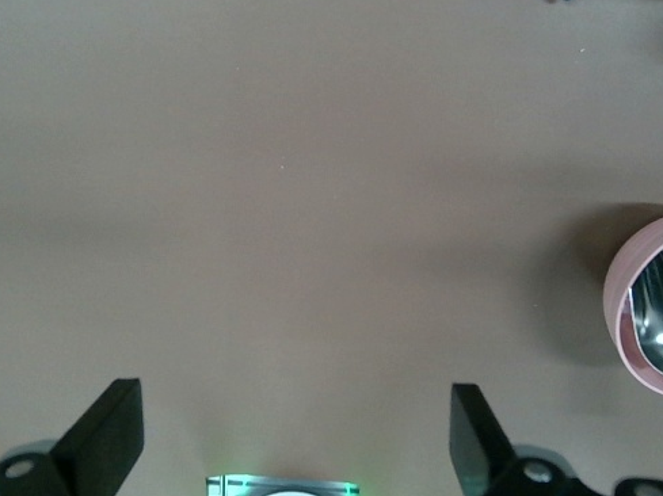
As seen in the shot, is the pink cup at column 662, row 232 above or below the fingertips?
above
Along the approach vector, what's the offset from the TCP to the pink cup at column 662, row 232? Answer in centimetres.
31.9 cm
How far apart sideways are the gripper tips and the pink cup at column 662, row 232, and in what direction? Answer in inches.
right 12.5 in
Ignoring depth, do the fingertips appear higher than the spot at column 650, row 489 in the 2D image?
yes
